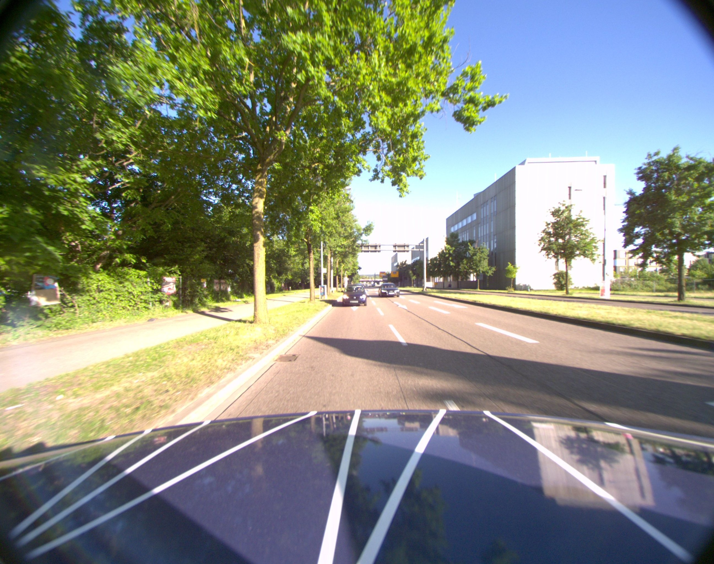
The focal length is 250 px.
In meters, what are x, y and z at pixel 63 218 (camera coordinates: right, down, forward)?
(-7.41, -1.66, 6.30)

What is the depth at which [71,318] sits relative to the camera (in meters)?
7.49

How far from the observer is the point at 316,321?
35.2 feet

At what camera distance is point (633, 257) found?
2178 centimetres

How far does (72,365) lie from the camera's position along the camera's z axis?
4.93 m

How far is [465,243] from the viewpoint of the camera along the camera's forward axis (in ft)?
187

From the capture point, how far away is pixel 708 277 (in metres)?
36.2

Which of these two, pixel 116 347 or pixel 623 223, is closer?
pixel 116 347

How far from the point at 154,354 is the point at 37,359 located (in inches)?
84.8

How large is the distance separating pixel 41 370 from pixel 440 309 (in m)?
14.5

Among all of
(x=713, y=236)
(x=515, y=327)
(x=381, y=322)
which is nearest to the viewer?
(x=515, y=327)

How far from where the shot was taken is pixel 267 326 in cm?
853

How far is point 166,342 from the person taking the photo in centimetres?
692

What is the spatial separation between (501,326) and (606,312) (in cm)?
505

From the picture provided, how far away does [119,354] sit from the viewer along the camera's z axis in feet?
19.0

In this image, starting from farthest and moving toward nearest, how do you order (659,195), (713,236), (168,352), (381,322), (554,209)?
(554,209), (659,195), (713,236), (381,322), (168,352)

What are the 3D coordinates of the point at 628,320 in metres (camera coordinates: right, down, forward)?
(8.83, 1.17, 8.21)

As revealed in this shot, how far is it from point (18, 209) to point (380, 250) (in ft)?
97.4

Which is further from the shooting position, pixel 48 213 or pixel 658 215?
pixel 658 215

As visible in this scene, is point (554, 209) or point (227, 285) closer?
point (227, 285)

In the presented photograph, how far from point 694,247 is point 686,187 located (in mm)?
4218

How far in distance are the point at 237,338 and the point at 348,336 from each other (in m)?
3.22

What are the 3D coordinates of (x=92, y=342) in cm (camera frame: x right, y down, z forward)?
(-708, 153, 668)
